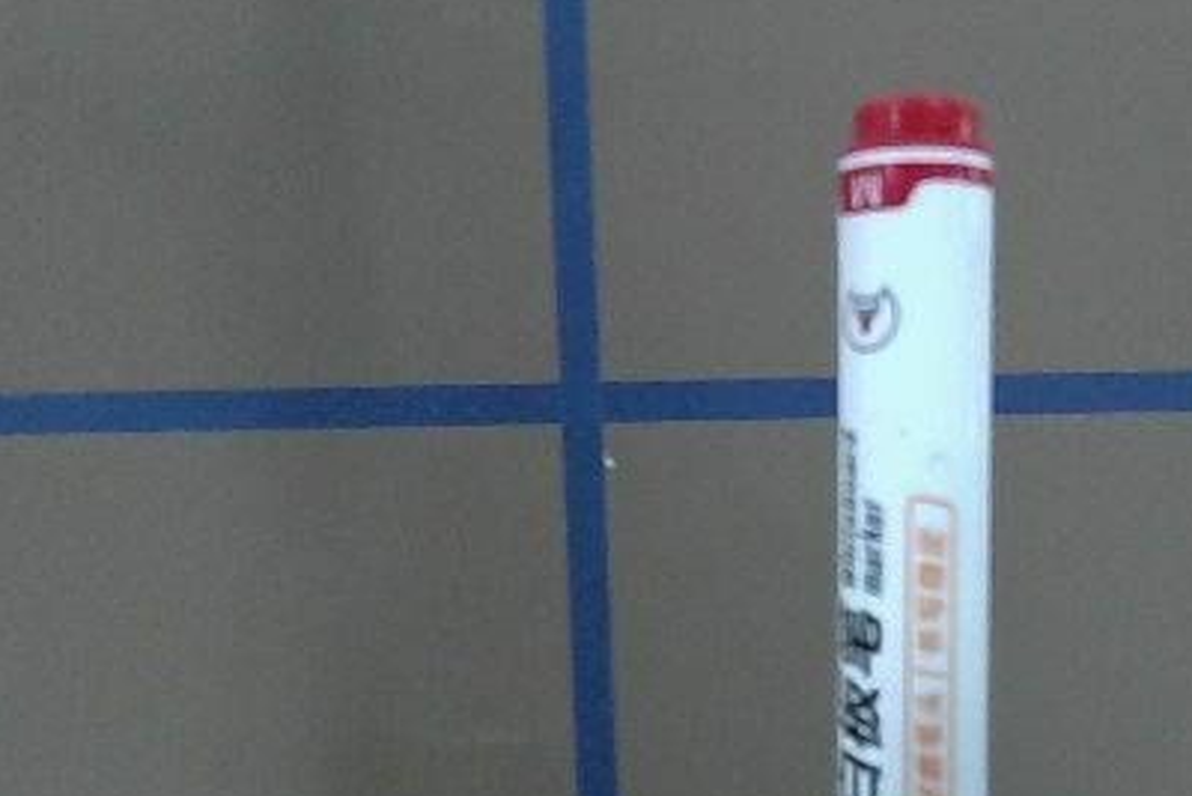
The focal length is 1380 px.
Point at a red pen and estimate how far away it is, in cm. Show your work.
Location: (910, 696)
Opposite edges: (835, 633), (987, 634)
Size in pixels = √((987 - 835)² + (634 - 633)²) = 152 px
Physical size ≈ 1.4 cm
Distance = focal length × physical size / size in pixels = 1380 × 1.4 / 152 = 12.7 cm
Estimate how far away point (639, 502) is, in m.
0.336
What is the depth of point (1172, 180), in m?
0.335
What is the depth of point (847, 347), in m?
0.128
